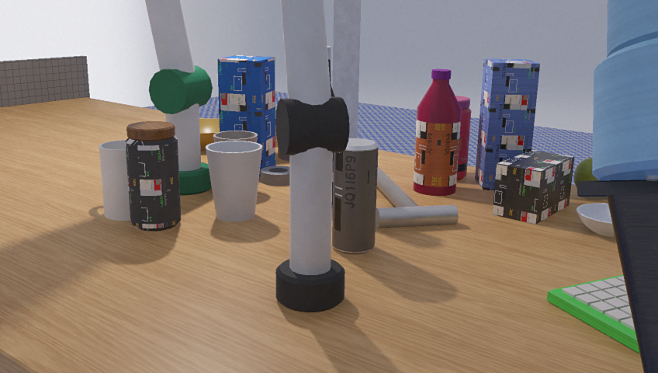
Looking at this photo, what's the depth of the cup near (x=234, y=178)? -> About 0.914 meters.
Estimate the camera's range to the hammer near (x=410, y=208). -> Estimated at 0.922 meters.
distance from camera to the point at (x=255, y=90)? -> Roughly 1.128 meters from the viewpoint.
Could you estimate how far the point at (x=167, y=38) is from the camera? -> That's 1.010 meters.
Of the two, the point at (x=495, y=102) and the point at (x=37, y=243), which is closest to the camera? -> Should be the point at (x=37, y=243).
If I'm looking through this camera, how far away is the box near (x=249, y=99)? -> Its depth is about 1.135 meters.
